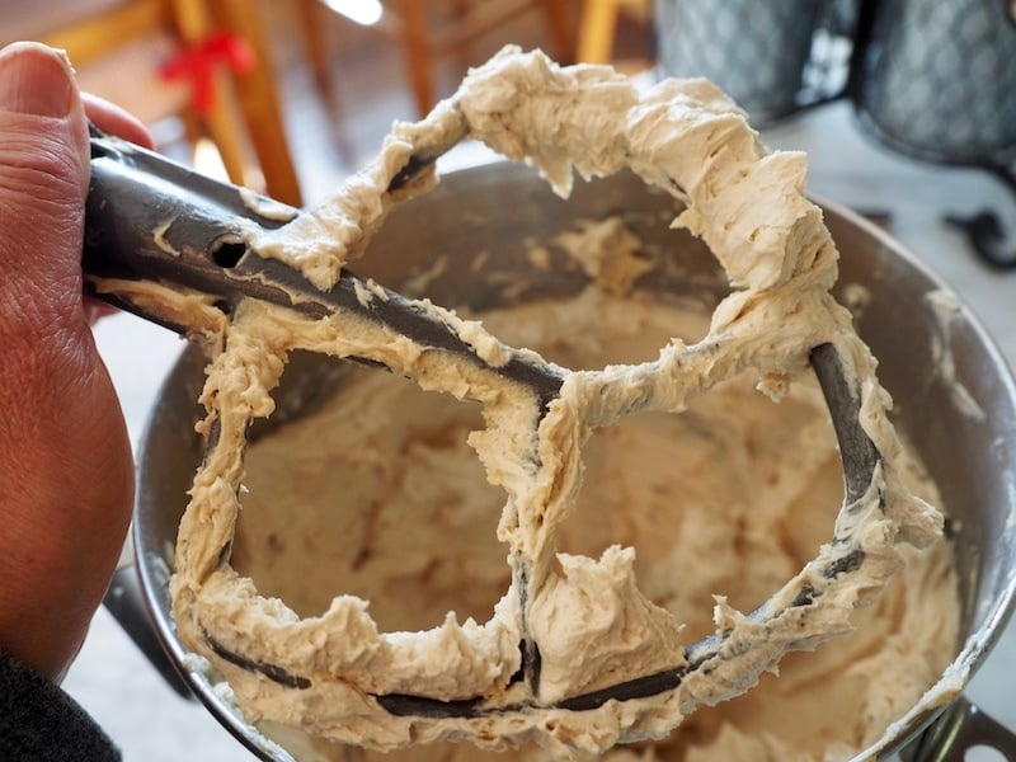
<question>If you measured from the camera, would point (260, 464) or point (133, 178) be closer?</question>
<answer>Point (133, 178).</answer>
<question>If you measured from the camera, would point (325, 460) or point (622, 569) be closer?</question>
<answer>Point (622, 569).</answer>
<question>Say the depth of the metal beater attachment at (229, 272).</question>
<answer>28.3 centimetres.</answer>
